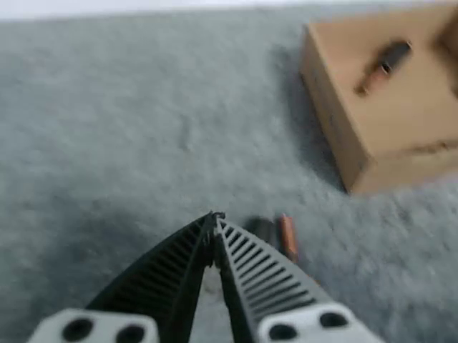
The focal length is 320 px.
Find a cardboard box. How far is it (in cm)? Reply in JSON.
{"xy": [393, 137], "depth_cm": 26.1}
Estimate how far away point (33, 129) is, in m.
0.309
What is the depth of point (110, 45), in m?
0.375
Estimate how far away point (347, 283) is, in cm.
20.6
